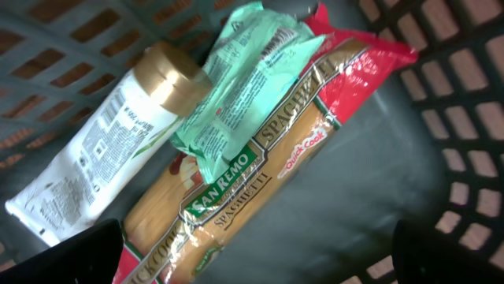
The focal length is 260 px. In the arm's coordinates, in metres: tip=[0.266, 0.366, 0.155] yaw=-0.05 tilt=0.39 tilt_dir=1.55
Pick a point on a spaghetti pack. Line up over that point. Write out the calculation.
Spaghetti pack: pixel (237, 181)
Spot straight below the gripper: (253, 182)
Offset right in the picture ≈ -0.012 m
Offset up in the picture ≈ 0.000 m
Picture right, in the arm's axes = (cos(yaw), sin(yaw)) = (cos(-0.05), sin(-0.05)) = (0.999, -0.050)
Picture up, in the arm's axes = (-sin(yaw), cos(yaw)) = (0.050, 0.999)
Move = offset right × picture right + offset up × picture up = -0.012 × (0.999, -0.050) + 0.000 × (0.050, 0.999) = (-0.012, 0.001) m
Target = tip + move = (0.266, 0.366) + (-0.012, 0.001) = (0.254, 0.367) m
Length of the move = √((-0.012)² + 0.001²) = 0.012 m
Lined up to begin with (within 0.02 m)? 0.012 < 0.02, so yes
